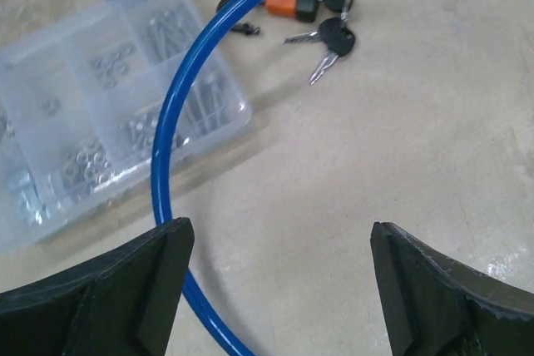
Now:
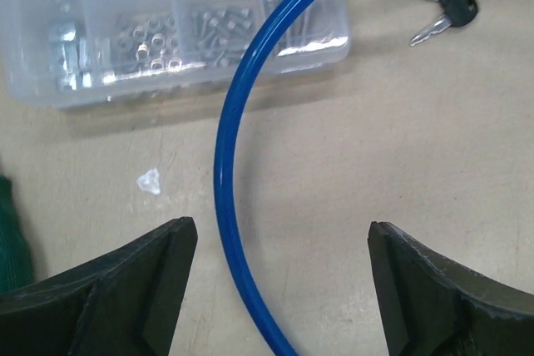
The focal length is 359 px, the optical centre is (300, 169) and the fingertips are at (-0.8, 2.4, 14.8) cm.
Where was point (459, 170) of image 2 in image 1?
[390, 174]
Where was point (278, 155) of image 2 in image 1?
[229, 217]
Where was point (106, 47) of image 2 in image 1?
[57, 179]
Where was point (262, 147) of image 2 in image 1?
[214, 214]
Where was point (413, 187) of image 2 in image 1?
[355, 203]
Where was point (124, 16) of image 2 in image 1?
[65, 148]
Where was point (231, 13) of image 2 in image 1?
[152, 114]
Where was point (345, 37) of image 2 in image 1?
[242, 102]
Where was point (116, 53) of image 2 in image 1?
[68, 180]
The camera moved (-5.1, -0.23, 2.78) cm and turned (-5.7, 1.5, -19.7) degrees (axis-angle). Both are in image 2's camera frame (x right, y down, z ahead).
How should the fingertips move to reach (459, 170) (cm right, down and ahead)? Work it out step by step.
In image 1: (390, 174)
Lens distortion: small
With the camera's turn undone = (390, 174) rotated by (5.7, -1.5, 19.7) degrees = (379, 167)
Parallax in x = 379 - 459 = -80 px
Pixels from centre = 379 - 300 = 79 px
Depth = (focal length * move right - pixels from centre * move ahead) / parallax = (359 * (-5.1) - 79 * 2.78) / (-80) = (-1830.9 - 219.62) / (-80) = -2050.52 / (-80) = 25.6 cm
Right of the camera ~ 11.5 cm
Down from the camera ~ 0.1 cm
From the fingertips = (right, down, depth) - fingertips = (11.5, 0.1, 25.6) - (-0.8, 2.4, 14.8) = (12.3, -2.3, 10.8) cm
Would the fingertips close on that exact spot? no
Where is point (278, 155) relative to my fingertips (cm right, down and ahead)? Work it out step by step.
In image 1: (229, 217)
Lens distortion: small
With the camera's turn undone = (229, 217) rotated by (5.7, -1.5, 19.7) degrees = (214, 154)
Parallax in x = 214 - 278 = -64 px
Pixels from centre = 214 - 300 = -86 px
Depth = (focal length * move right - pixels from centre * move ahead) / parallax = (359 * (-5.1) - (-86) * 2.78) / (-64) = (-1830.9 - (-239.08)) / (-64) = -1591.82 / (-64) = 24.9 cm
Right of the camera = (x - centre x) * depth / focal length = (278 - 300) * 24.9 / 359 = -1.5 cm
Down from the camera = (y - centre y) * depth / focal length = (155 - 169) * 24.9 / 359 = -1.0 cm
From the fingertips = (right, down, depth) - fingertips = (-1.5, -1.0, 24.9) - (-0.8, 2.4, 14.8) = (-0.7, -3.4, 10.1) cm
Would the fingertips close on that exact spot? no
